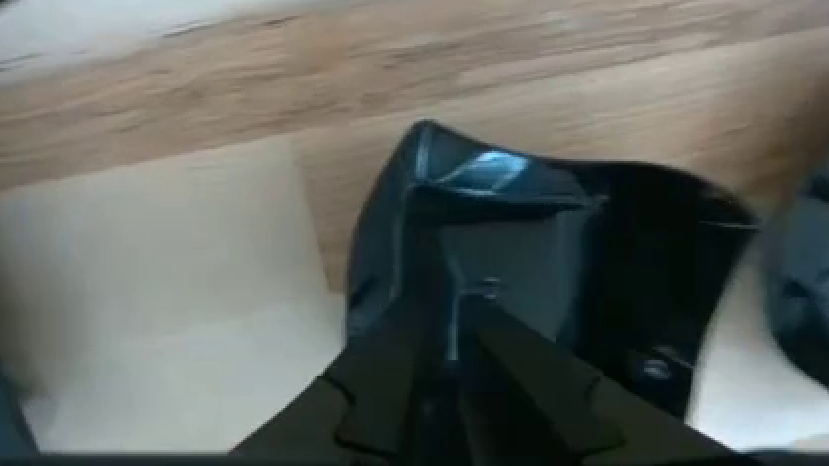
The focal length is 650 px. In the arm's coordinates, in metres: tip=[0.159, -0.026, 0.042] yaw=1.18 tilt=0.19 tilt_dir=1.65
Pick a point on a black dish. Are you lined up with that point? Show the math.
Black dish: at (552, 281)
Going straight down, the gripper lands at: (415, 280)
Error right in the image ≈ 0.030 m
Error up in the image ≈ -0.002 m
Image right, in the arm's axes = (cos(yaw), sin(yaw)) = (cos(1.18), sin(1.18)) = (0.381, 0.925)
Image up, in the arm's axes = (-sin(yaw), cos(yaw)) = (-0.925, 0.381)
Move = error right * image right + error up * image up = 0.030 * (0.381, 0.925) + (-0.002) * (-0.925, 0.381) = (0.013, 0.027) m
New position = tip + move = (0.159, -0.026) + (0.013, 0.027) = (0.172, 0.001) m
Length of the move = sqrt(0.013^2 + 0.027^2) = 0.030 m
Lined up (within 0.02 m)? 0.030 >= 0.02, so no
